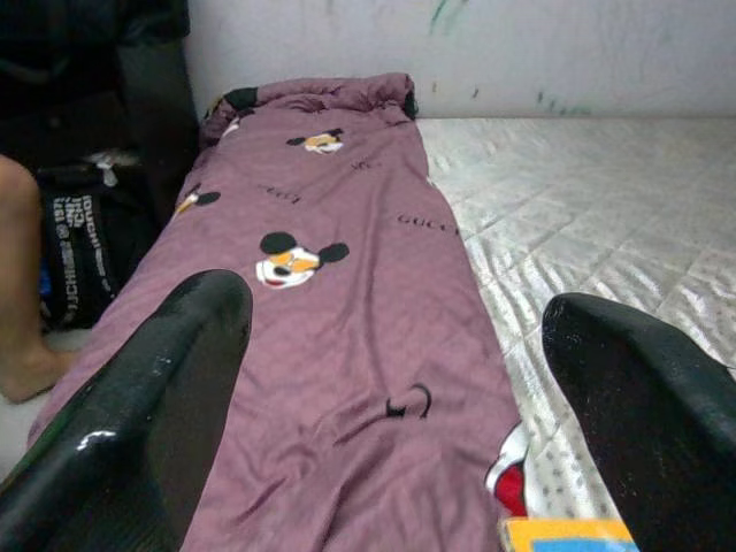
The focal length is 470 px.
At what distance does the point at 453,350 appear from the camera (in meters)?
0.492

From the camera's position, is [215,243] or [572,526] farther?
[215,243]

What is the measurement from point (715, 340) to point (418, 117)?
0.991 metres

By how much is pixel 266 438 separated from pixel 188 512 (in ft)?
1.228

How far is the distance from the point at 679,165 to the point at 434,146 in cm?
55.3

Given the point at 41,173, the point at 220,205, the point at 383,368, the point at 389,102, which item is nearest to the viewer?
the point at 383,368

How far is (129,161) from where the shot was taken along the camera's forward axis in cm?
103.8

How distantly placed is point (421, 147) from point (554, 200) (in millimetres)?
331

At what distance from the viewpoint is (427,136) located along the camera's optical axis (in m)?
1.199

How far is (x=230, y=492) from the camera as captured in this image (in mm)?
379

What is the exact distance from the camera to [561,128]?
1.270 meters

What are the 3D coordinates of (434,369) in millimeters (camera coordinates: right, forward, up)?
(64, 470, -97)

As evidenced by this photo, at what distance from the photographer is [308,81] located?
1.247 m

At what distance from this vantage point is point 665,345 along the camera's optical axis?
0.230ft

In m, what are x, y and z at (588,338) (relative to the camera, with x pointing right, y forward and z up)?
(0.040, 0.085, -0.012)

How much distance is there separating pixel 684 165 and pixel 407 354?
92.9 cm

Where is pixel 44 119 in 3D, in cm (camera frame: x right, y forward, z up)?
(-65.5, 93.4, 31.1)

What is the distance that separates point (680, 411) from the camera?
2.40 inches

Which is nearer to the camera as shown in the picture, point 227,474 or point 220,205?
point 227,474

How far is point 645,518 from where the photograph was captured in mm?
68

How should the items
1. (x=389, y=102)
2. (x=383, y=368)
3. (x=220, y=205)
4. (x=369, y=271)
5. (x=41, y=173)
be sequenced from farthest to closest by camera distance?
(x=389, y=102) > (x=41, y=173) > (x=220, y=205) > (x=369, y=271) > (x=383, y=368)

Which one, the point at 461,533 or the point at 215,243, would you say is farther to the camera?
the point at 215,243

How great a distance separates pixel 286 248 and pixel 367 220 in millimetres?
143
